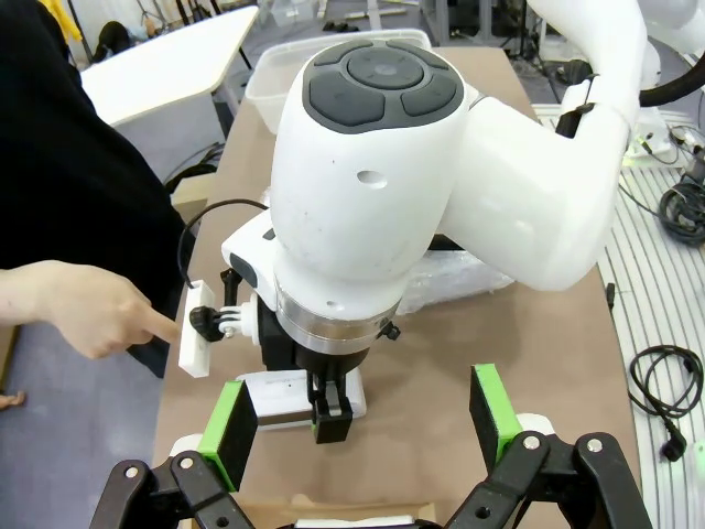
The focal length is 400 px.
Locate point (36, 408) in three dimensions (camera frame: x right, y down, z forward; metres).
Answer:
(-1.633, 0.702, 1.493)

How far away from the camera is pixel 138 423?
1412mm

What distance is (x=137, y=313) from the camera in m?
0.359

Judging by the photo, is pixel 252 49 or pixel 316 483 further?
pixel 252 49

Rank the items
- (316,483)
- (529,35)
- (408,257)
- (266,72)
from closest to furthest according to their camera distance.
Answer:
1. (408,257)
2. (316,483)
3. (266,72)
4. (529,35)

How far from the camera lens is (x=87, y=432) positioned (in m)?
1.404

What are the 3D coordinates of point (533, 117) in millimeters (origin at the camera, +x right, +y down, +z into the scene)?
(327, -282, 650)

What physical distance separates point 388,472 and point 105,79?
1518 mm

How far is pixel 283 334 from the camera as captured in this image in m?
0.271

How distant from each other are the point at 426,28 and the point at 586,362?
2918mm

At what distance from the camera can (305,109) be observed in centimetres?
14.2

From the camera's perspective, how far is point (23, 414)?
1.481 m

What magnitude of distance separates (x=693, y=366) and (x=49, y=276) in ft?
2.969

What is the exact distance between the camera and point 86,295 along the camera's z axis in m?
0.332

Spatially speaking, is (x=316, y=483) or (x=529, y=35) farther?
(x=529, y=35)

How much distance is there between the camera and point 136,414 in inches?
56.35

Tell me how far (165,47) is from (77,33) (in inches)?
116.49
